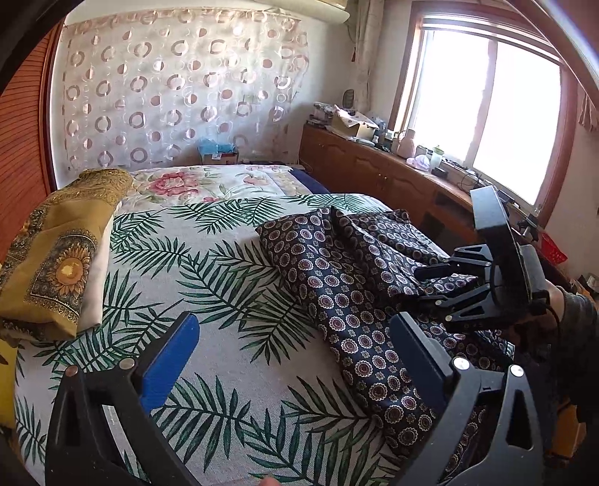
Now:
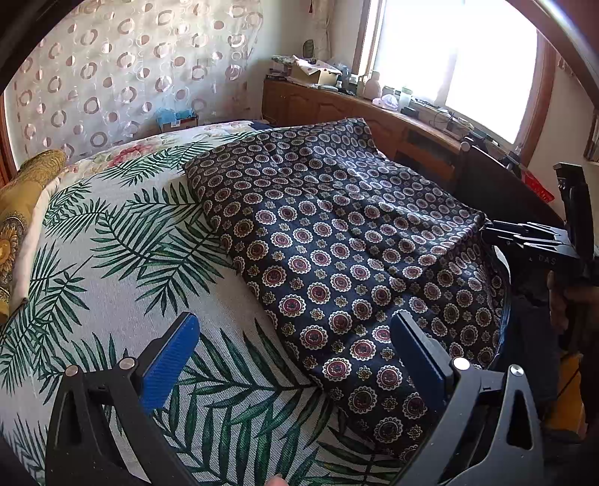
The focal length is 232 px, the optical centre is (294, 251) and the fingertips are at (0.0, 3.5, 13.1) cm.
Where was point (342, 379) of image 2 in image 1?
[396, 422]
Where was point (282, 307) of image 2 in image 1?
[357, 369]
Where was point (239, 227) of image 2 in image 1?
[323, 299]
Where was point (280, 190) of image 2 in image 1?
[350, 275]
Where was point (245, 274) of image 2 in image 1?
[327, 340]
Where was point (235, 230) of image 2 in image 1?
[319, 301]
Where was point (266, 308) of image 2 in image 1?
[345, 369]
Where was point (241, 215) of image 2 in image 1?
[323, 291]
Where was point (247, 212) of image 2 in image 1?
[328, 292]
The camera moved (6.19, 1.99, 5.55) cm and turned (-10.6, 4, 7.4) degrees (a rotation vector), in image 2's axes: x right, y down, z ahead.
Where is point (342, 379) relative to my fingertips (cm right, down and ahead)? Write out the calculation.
Match in image 1: (396, 422)
Lens distortion: too large to triangulate
Estimated depth ≈ 10.8 cm
Right of the camera ≈ 2.5 cm
Down from the camera ≈ 6.8 cm
Offset = (right, down, depth) - fingertips = (2.5, 6.8, 10.8) - (0.0, 3.5, 13.1) = (2.5, 3.3, -2.3) cm
Would closing now pinch that exact spot? no
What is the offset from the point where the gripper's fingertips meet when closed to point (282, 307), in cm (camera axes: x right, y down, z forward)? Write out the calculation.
Match in image 1: (357, 369)
Lens distortion: too large to triangulate
Estimated depth ≈ 13.6 cm
Right of the camera = (x - centre x) · depth / focal length = (282 - 294) · 13.6 / 232 = -0.7 cm
Down from the camera = (y - centre y) · depth / focal length = (307 - 251) · 13.6 / 232 = 3.3 cm
Offset = (right, down, depth) - fingertips = (-0.7, 3.3, 13.6) - (0.0, 3.5, 13.1) = (-0.7, -0.2, 0.5) cm
Would closing now pinch that exact spot? maybe
